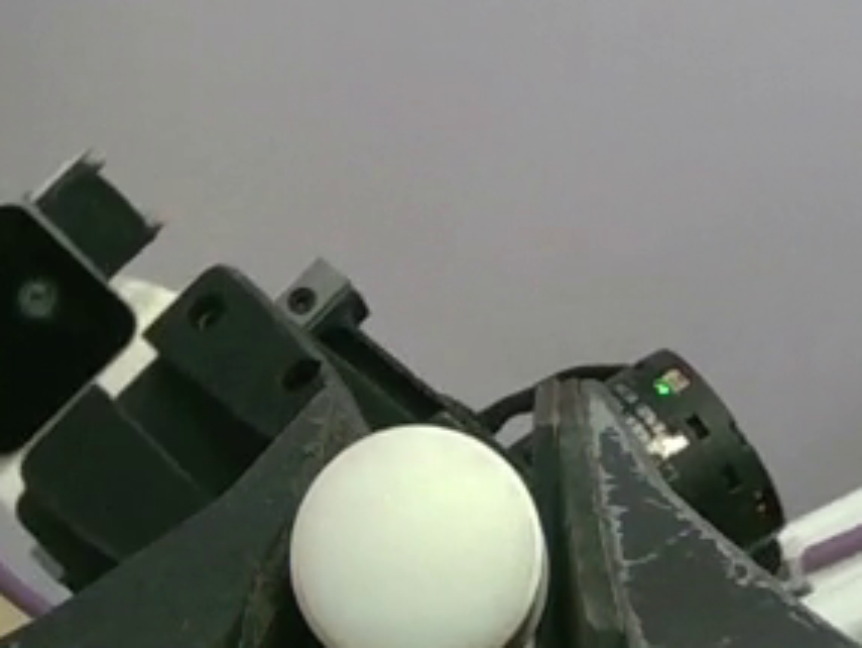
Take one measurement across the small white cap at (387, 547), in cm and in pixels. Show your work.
Actual size ≈ 2.0 cm
Opposite edges: (299, 518), (543, 600)
Size in pixels = √((543 − 299)² + (600 − 518)²) = 257 px
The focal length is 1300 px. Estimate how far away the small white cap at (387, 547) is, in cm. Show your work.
Distance = focal length × actual size / size in pixels = 1300 × 2.0 / 257 = 10.1 cm
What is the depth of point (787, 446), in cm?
78.9
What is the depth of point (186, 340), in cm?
24.3
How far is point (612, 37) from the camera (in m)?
0.73
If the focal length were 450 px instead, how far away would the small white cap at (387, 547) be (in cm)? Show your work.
Distance = focal length × actual size / size in pixels = 450 × 2.0 / 257 = 3.5 cm
